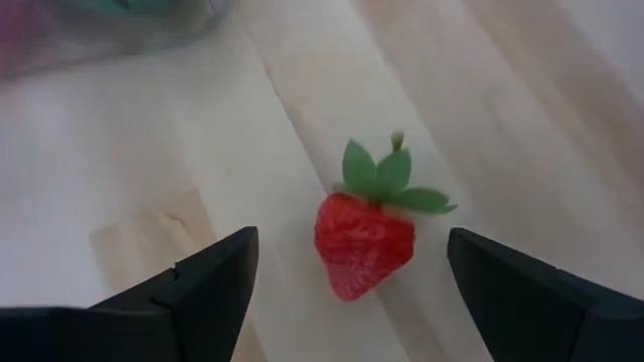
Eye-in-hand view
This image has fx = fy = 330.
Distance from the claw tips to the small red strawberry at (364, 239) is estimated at 0.5 inches.
